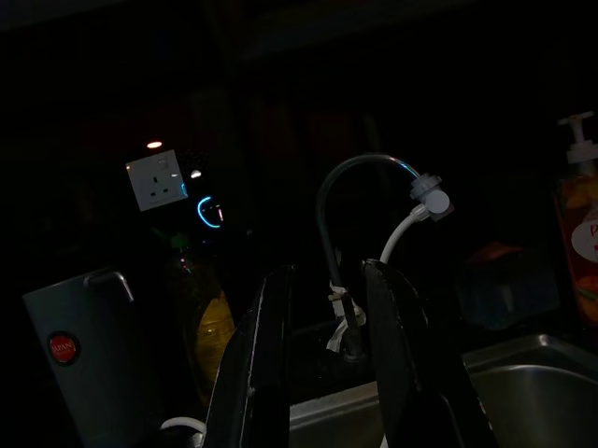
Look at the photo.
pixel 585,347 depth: 44.7 centimeters
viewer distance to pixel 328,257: 54.2 centimeters
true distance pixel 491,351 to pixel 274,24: 56.6 centimeters
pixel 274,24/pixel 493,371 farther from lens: pixel 274,24
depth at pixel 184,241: 53.2 centimeters
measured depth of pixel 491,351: 51.1 centimeters
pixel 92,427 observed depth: 46.9 centimeters
